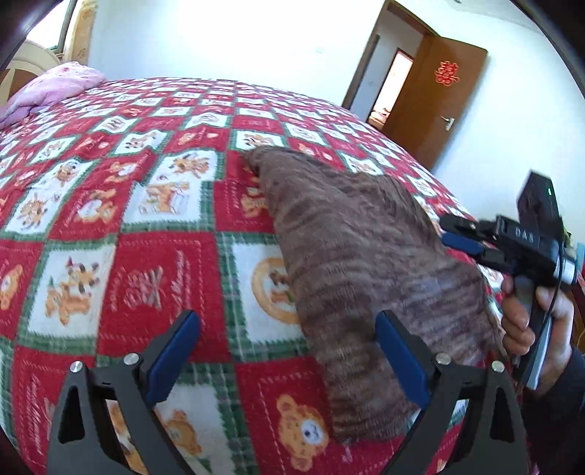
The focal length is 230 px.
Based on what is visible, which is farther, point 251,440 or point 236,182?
point 236,182

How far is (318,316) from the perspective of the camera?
0.12 meters

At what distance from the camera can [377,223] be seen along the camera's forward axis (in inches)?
7.38

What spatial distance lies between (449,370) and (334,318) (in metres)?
0.07

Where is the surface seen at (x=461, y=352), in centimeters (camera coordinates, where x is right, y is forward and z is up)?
(14.5, 12.8, -8.6)

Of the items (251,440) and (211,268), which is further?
(211,268)

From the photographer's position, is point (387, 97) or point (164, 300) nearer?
point (164, 300)

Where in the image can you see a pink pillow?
[50, 87]

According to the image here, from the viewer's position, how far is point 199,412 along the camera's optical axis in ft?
0.27

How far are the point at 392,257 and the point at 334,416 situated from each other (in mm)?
124

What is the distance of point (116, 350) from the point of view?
0.288ft

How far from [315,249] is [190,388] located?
4.20 inches

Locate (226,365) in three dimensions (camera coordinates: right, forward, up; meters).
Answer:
(-0.032, 0.105, -0.062)

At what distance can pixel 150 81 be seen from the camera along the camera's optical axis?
0.67 meters

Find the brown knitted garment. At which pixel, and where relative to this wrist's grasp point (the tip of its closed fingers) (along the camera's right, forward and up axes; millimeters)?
[351,252], offset (40, 2, 33)

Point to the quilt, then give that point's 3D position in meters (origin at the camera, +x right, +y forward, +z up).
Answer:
(145,226), at (-0.113, 0.154, 0.018)

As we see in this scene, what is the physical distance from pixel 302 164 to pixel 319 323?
0.521 feet

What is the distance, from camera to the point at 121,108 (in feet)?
1.11

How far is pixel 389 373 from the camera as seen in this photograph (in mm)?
95

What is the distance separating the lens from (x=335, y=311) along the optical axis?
4.46 inches

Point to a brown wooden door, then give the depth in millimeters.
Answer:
(439, 103), 1531 millimeters
